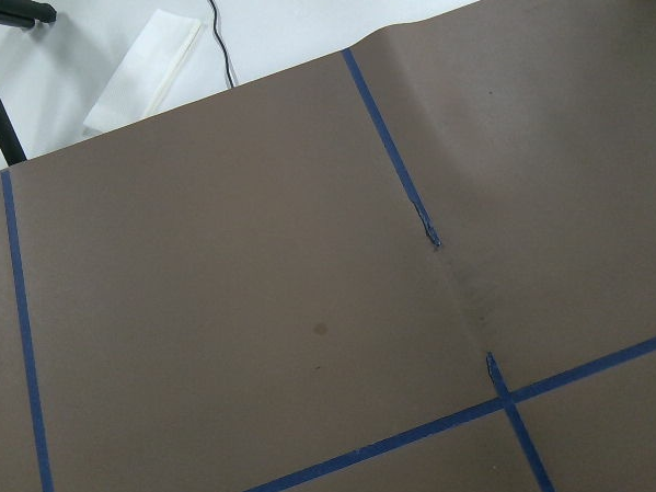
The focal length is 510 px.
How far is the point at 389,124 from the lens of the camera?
21.08 inches

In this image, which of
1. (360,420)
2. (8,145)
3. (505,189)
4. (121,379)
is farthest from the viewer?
(8,145)

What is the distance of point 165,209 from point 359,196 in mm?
200

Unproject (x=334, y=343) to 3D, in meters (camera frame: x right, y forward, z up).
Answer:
(0.006, 0.465, -0.089)

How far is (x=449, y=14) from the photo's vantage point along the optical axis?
57.6 centimetres

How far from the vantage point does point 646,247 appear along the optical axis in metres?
0.47

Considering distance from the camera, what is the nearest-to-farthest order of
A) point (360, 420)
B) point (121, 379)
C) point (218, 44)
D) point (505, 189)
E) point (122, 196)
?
point (360, 420), point (121, 379), point (505, 189), point (122, 196), point (218, 44)

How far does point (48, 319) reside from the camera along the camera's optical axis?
0.50 metres

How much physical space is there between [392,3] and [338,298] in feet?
1.49

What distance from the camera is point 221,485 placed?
1.420 ft

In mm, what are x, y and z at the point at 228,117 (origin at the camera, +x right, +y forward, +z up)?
(-109, 555, 140)

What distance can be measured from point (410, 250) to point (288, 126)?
0.19 m

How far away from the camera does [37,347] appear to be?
0.49m

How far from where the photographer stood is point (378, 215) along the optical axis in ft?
1.65

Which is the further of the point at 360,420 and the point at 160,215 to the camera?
the point at 160,215

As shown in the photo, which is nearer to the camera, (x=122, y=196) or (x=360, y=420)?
(x=360, y=420)

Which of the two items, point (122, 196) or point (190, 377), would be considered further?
point (122, 196)

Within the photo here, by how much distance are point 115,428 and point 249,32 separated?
537 mm

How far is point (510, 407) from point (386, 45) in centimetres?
39.4

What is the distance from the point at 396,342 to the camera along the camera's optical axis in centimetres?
46.1

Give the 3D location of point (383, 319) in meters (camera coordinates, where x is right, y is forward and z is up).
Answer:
(0.051, 0.468, -0.067)

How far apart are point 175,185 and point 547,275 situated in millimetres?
377

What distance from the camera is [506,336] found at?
45.4 centimetres
